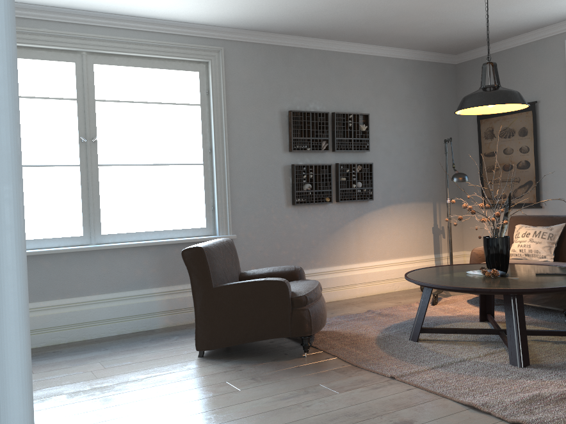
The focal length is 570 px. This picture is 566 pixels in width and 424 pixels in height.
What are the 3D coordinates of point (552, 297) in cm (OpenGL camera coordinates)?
(214, -68, -457)

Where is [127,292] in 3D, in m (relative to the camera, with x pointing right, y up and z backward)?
(-1.35, -0.70, -4.90)

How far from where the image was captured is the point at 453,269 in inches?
176

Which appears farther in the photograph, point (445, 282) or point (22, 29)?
point (22, 29)

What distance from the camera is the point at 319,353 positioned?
4.02m

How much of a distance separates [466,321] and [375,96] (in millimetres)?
2775

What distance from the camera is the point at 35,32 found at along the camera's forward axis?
449 centimetres

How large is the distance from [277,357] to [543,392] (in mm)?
1692

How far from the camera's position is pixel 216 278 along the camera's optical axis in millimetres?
4015

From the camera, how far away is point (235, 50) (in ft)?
17.9

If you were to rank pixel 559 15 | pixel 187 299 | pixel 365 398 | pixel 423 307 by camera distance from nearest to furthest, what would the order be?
pixel 365 398
pixel 423 307
pixel 187 299
pixel 559 15

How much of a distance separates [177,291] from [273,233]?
1136 millimetres

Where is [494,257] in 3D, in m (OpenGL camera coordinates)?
(1.49, -0.32, -4.05)

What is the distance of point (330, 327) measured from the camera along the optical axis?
4.69 m

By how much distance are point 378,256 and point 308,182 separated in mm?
1252

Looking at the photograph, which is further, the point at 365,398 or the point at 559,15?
the point at 559,15

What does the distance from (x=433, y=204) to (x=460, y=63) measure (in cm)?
176

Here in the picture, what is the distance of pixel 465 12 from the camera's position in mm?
5249

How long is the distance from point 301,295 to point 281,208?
1.92m

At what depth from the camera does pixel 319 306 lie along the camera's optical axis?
13.3 feet

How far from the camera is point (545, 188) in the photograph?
606cm

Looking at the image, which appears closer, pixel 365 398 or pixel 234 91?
pixel 365 398

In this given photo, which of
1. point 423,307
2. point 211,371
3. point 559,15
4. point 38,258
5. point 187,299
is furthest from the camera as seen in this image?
point 559,15
